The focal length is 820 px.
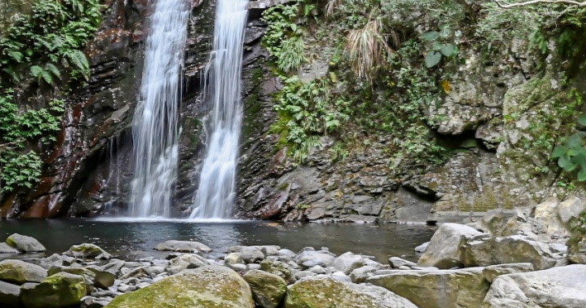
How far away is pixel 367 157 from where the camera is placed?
1310cm

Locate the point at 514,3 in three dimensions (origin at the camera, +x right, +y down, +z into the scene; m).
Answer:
(2.58, -1.79, 10.15)

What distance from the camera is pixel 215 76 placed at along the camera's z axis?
1338 centimetres

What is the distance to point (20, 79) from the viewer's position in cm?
1318

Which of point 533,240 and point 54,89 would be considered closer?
point 533,240

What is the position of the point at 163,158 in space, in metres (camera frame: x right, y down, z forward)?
(-2.04, 0.08, 12.82)

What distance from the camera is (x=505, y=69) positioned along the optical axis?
12630 mm

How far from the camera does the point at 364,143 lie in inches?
519

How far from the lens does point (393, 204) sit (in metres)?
12.8

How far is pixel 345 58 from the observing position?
13.6 metres

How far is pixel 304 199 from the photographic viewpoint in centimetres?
1265

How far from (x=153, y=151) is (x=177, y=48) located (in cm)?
186

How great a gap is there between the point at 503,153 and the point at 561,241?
3.71 metres

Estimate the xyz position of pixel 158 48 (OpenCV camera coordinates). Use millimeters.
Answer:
(-2258, -1767, 13600)

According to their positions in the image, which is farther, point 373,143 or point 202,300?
point 373,143

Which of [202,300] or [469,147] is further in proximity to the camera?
[469,147]

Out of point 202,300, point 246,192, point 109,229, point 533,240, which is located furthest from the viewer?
point 246,192

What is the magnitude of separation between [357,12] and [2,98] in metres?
5.99

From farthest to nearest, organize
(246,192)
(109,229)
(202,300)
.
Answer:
(246,192), (109,229), (202,300)

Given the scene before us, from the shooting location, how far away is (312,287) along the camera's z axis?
18.9 ft

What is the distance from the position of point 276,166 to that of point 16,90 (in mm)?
4467

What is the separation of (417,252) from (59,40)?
758cm

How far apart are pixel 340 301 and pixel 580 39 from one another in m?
7.29
